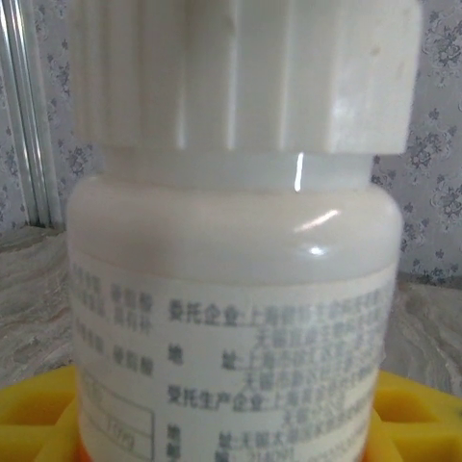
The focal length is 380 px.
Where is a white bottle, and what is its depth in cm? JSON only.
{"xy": [235, 242], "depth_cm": 4.3}
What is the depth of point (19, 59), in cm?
56.0
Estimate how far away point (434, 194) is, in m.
0.524
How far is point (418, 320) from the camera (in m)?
0.430
